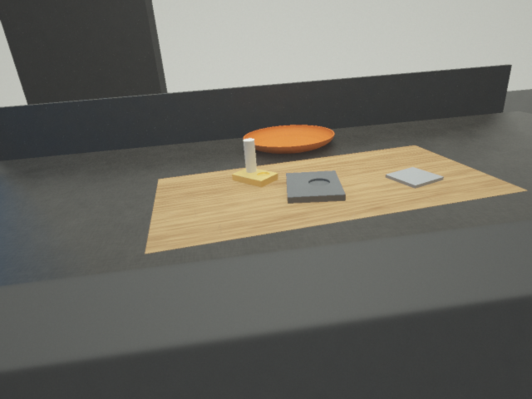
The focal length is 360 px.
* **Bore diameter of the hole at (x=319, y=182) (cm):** 3.8
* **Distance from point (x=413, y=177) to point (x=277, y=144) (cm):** 37.5
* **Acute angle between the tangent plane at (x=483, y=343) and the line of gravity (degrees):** 0
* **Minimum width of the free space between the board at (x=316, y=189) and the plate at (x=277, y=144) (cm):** 12.9
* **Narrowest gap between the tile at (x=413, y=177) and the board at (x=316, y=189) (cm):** 8.7
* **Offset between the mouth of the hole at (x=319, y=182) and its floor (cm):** 0.4
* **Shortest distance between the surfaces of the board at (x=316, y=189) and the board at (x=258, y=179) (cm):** 1.5
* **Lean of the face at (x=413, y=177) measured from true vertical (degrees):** 90
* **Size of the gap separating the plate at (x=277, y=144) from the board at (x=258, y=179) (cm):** 10.2
